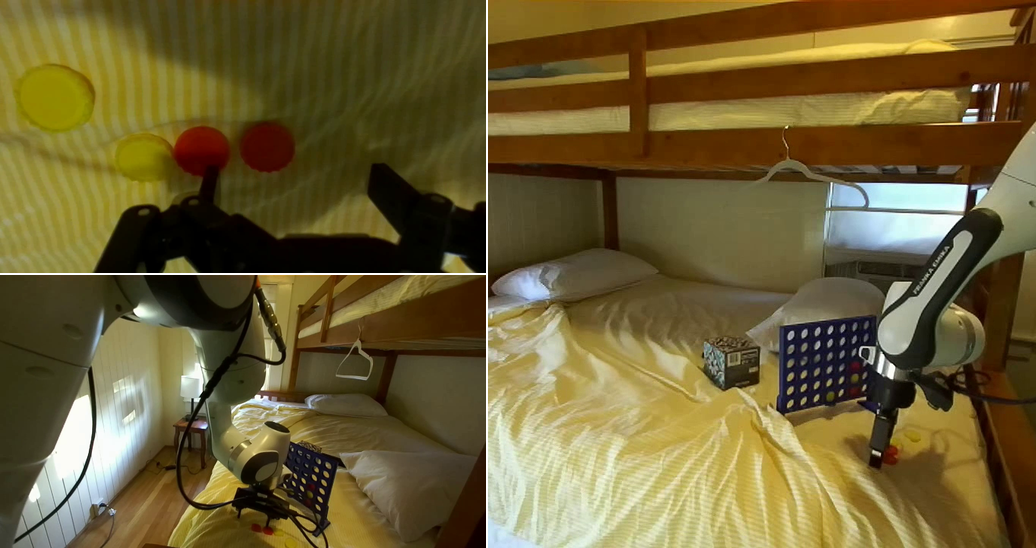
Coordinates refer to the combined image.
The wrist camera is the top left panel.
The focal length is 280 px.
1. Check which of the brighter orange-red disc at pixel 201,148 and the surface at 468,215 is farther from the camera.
The brighter orange-red disc at pixel 201,148, by depth.
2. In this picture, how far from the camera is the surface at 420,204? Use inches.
The surface at 420,204 sits about 4.5 in away.
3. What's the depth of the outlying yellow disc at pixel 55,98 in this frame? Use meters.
About 0.134 m.
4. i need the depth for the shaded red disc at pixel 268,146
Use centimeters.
15.2 cm from the camera.
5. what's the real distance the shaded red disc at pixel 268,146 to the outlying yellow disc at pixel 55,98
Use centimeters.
My estimate is 10.8 cm.
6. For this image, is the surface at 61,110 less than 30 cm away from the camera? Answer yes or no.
yes
